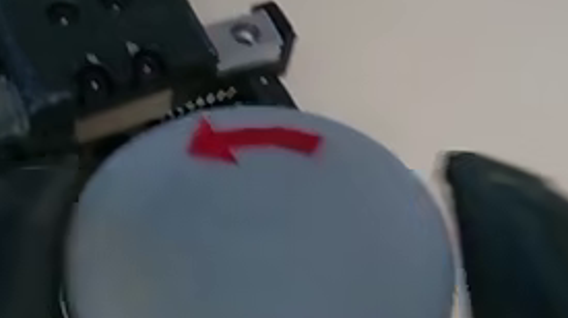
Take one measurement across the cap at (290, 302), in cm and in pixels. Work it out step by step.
Actual size: about 5.0 cm
Edges: (65, 302), (453, 302)
Size in the image = 453 - 65 = 388 px
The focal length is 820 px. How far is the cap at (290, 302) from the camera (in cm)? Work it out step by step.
Distance from the camera = focal length * actual size / size in the image = 820 * 5.0 / 388 = 10.6 cm
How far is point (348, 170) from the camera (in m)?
0.117
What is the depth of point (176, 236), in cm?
11.0
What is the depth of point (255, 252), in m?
0.108
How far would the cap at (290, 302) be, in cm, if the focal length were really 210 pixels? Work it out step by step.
Distance from the camera = focal length * actual size / size in the image = 210 * 5.0 / 388 = 2.7 cm
